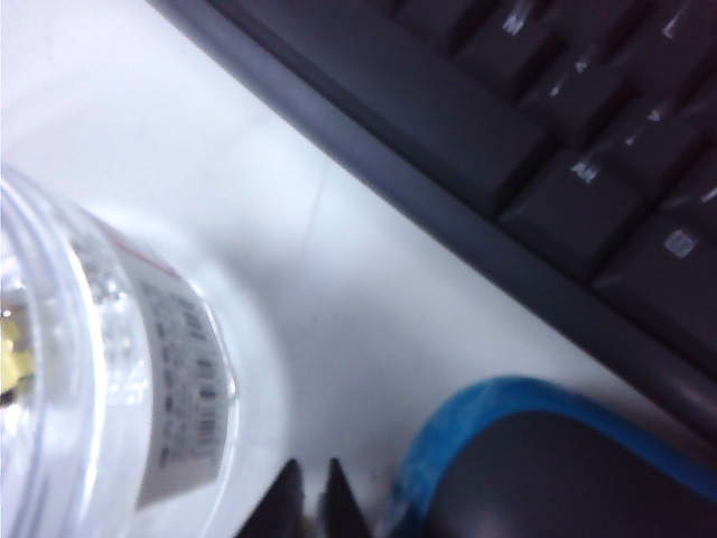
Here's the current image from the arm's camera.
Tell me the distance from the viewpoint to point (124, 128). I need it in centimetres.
14.9
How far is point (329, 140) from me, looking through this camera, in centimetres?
13.2
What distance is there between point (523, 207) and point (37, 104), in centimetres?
14.4
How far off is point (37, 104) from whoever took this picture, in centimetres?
15.4
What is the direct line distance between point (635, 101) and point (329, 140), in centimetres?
7.1
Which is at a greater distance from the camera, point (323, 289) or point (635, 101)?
point (323, 289)
